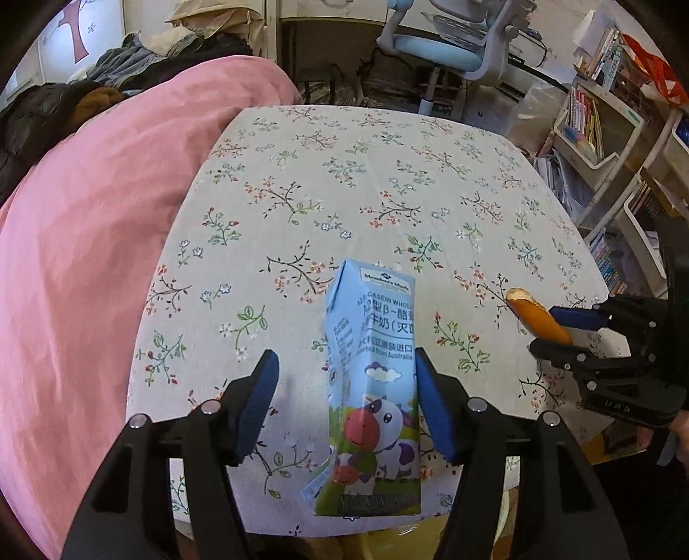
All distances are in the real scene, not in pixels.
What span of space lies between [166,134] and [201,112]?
0.080 metres

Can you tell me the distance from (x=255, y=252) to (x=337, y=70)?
1.500m

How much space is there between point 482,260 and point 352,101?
4.300 ft

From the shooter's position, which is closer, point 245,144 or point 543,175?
point 245,144

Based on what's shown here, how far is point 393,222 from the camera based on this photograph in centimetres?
22.5

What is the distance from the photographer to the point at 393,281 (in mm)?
129

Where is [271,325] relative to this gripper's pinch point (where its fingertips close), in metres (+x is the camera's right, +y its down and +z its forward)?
(-0.047, -0.011, 0.035)

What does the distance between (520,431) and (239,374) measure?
0.146 meters

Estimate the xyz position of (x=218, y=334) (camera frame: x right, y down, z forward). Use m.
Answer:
(-0.081, 0.029, 0.157)

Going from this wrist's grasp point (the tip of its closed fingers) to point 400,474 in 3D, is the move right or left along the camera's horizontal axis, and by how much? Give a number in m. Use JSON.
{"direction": "right", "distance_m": 0.021}

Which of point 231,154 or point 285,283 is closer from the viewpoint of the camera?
point 285,283

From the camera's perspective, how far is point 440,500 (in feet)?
0.371

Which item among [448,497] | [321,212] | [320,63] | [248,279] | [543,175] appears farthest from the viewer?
[320,63]

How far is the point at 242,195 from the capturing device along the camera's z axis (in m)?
0.226

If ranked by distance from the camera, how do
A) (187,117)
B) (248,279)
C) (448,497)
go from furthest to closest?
(187,117)
(248,279)
(448,497)

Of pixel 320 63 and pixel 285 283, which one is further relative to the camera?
pixel 320 63

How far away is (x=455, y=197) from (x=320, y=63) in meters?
1.501

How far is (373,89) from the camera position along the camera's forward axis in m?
1.085

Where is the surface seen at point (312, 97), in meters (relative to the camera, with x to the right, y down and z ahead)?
(-0.161, -0.969, 1.073)

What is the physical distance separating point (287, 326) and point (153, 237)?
154mm

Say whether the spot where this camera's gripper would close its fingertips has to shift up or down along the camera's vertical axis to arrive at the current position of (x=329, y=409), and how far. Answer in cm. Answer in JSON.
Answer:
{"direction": "down", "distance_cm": 3.2}

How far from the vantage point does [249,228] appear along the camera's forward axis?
0.207m

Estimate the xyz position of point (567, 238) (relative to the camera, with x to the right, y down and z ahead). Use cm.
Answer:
(29.0, -6.6, 24.9)

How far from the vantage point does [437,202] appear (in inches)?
9.78

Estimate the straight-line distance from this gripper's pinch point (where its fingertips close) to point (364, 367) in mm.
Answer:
30

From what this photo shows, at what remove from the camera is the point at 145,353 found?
0.140m

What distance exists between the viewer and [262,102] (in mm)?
399
